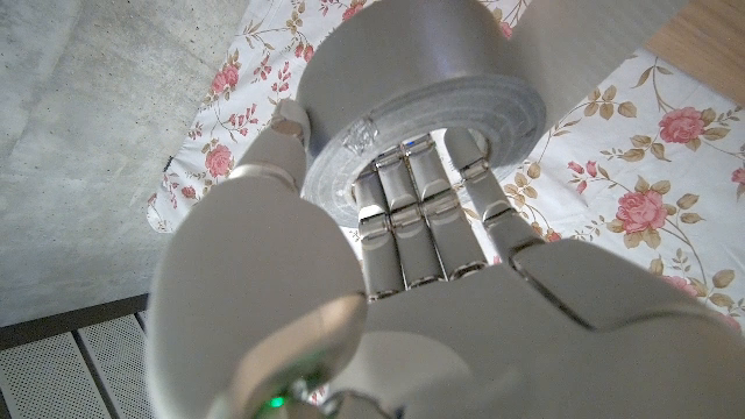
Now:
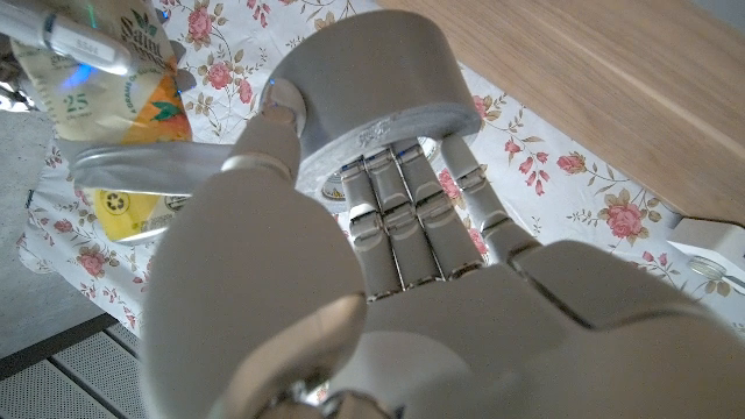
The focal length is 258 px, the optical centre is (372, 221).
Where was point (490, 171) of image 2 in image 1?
[725, 210]
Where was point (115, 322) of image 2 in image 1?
hidden
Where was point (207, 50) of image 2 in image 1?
hidden
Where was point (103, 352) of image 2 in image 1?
hidden
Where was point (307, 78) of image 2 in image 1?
moved
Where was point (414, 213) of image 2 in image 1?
moved
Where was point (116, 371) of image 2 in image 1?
hidden
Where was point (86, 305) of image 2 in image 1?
hidden
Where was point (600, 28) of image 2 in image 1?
out of view
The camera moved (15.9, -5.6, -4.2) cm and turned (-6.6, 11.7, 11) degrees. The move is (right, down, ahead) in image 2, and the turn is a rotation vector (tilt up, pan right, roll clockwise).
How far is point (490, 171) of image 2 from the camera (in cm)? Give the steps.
Match in image 1: (725, 210)
Lens distortion: small
Without the rotation = (725, 210) rotated by (6.6, -11.7, -11) degrees = (602, 135)
Disparity in x = 602 - 490 = 112 px
Pixels from centre = 602 - 372 = 230 px
Depth = (focal length × move right - pixels from centre × move ahead) / disparity = (258 × 15.9 - 230 × (-4.2)) / 112 = (4102.2 - (-966)) / 112 = 5068.2 / 112 = 45.3 cm
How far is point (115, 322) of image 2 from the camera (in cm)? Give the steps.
Match in image 1: hidden, so can't triangulate
Depth ≈ 120.6 cm
